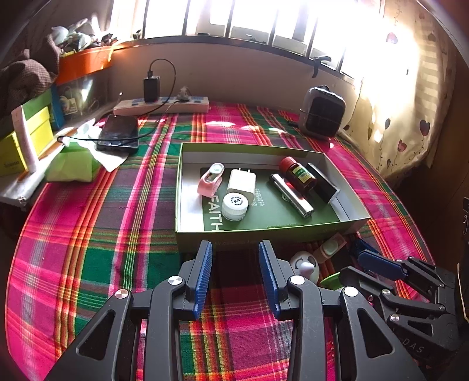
Operator: I'd like to know the distance between the white charger at [242, 183] and the phone at [120, 133]. Use centimetres. Roughly is fine.
Robot: 24 cm or so.
Operator: I'd like to know the distance between the power strip at [161, 105] and the black case at [324, 183]. Use centimetres. Roughly is fine.
Robot: 39 cm or so.
Operator: I'd like to know the distance between the pink clip at [210, 179] and the green cardboard box at [264, 233]. Use centimetres. Roughly is fine.
Robot: 10 cm or so.
Operator: I'd like to know the distance between the silver lighter at [292, 195] and the small grey heater at [322, 113]. Use centimetres. Roughly is fine.
Robot: 30 cm or so.
Operator: I'd like to know the distance between the red-capped bottle at [297, 173] and the white jar at [235, 206]. Use centimetres. Roughly is fine.
Robot: 11 cm or so.
Operator: Find the true width of the white jar at [235, 206]. Use centimetres. Roughly is fine.
Robot: About 3 cm across.
